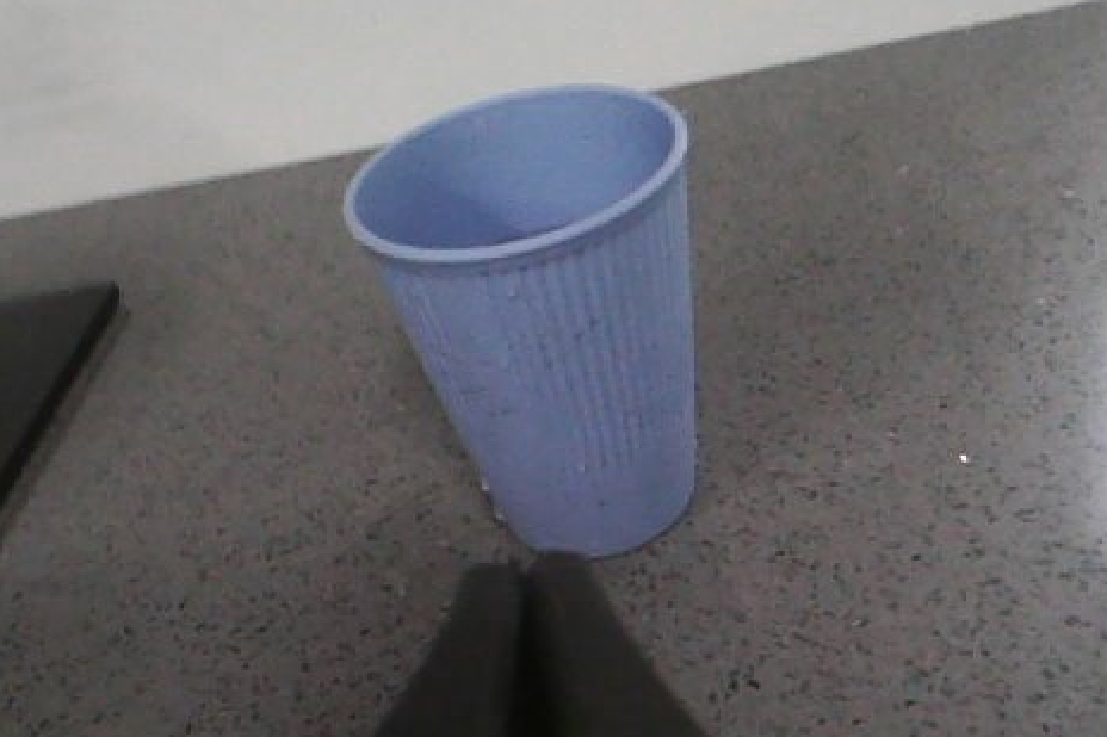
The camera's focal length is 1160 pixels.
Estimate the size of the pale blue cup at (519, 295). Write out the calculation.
Physical size ≈ 11.8 cm
Edges: (513, 93), (528, 541)
Size in pixels = √((528 - 513)² + (541 - 93)²) = 448 px
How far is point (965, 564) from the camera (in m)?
0.283
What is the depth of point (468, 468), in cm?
35.3
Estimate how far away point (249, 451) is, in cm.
38.5
